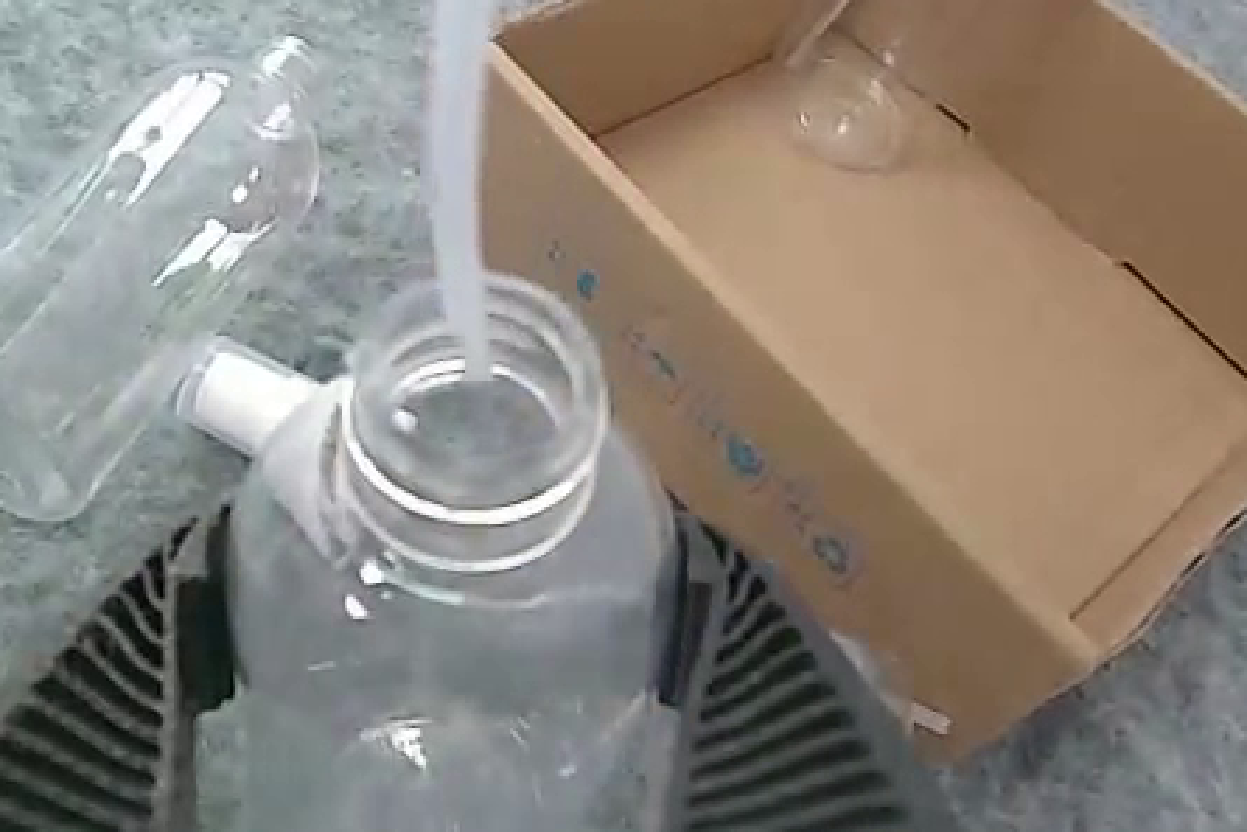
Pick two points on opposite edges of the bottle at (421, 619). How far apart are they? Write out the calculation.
Physical span ≈ 4.2 cm
Edge pixels: (233, 619), (659, 619)
Span in the image = 659 − 233 = 426 px
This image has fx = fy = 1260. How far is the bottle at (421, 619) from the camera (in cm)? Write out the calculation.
Depth = focal length × physical span ÷ span in the image = 1260 × 4.2 ÷ 426 = 12.4 cm
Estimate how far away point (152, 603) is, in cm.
11.4
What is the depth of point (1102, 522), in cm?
27.9
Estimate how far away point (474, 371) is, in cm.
11.3
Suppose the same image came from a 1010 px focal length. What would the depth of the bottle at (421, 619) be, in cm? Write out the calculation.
Depth = focal length × physical span ÷ span in the image = 1010 × 4.2 ÷ 426 = 10.0 cm
